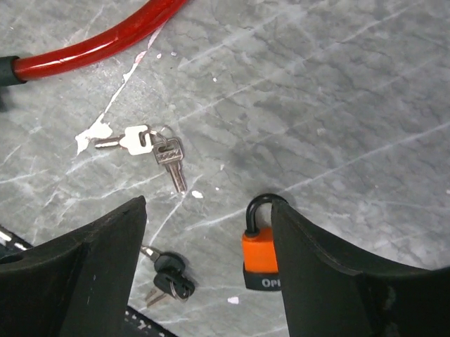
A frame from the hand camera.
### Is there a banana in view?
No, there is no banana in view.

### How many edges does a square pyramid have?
A square pyramid has eight edges.

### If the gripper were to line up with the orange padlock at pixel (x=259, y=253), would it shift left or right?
Right.

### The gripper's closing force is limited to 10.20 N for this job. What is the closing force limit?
The closing force limit is 10.20 N.

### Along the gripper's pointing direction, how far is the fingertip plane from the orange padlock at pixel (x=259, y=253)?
1.0 cm.

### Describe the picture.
Two black gripper fingers are above a worn grey surface with sets of keys, an orange and black padlock, and part of a curved red bar.

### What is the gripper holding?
Nothing, it looks open and empty.

